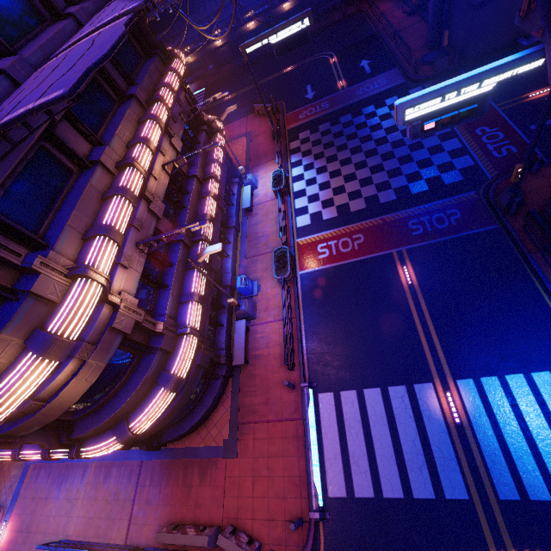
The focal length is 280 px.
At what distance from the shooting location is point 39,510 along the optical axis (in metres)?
15.1

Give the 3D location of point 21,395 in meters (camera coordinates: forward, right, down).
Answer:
(6.74, -6.22, 2.94)

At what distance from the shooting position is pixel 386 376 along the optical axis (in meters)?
12.2

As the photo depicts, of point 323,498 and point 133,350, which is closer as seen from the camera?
point 133,350

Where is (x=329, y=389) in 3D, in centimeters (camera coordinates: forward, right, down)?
(1283, 251, 531)

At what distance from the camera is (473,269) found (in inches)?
518

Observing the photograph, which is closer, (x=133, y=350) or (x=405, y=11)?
(x=133, y=350)

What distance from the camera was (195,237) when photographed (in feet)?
46.4

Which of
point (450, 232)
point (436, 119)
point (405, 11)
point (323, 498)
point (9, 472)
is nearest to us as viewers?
point (436, 119)

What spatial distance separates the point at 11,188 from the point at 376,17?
38.5 metres

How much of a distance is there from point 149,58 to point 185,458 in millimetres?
21115

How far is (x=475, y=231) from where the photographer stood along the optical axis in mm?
14055

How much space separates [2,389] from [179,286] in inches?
270

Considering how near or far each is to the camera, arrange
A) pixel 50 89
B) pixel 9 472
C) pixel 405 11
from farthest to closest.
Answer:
pixel 405 11
pixel 9 472
pixel 50 89

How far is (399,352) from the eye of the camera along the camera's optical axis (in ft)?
41.1

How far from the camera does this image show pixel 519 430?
9.77m

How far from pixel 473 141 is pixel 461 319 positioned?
11925 millimetres

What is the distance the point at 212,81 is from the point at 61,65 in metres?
40.6

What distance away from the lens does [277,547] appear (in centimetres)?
1048

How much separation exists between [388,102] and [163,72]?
1695cm

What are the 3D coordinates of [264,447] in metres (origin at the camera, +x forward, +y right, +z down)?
(12.43, -0.49, 7.75)

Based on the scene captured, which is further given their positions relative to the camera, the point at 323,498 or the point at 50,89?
the point at 323,498

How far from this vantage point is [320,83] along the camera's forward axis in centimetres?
2772
